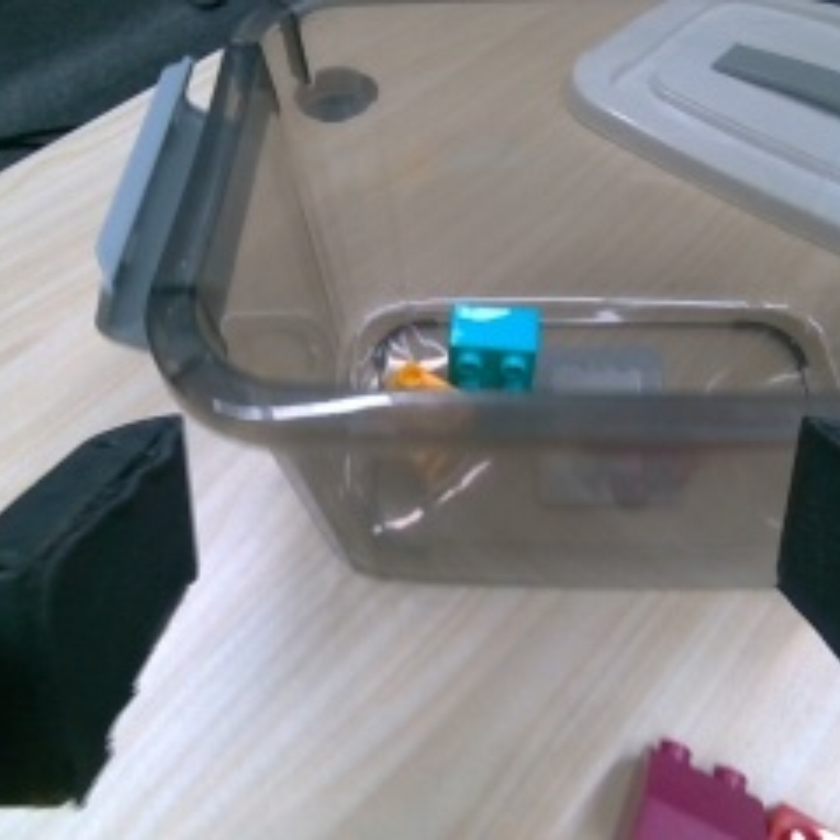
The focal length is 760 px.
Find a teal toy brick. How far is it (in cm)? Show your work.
Pixel: (491, 330)
Edge pixels: (449, 348), (537, 348)
Apparent span = 537 - 449 = 88 px
Real span ≈ 3.1 cm
Depth = focal length * real span / apparent span = 760 * 3.1 / 88 = 26.8 cm
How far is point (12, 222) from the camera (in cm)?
37.0
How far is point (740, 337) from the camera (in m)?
0.31
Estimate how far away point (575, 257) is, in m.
0.34
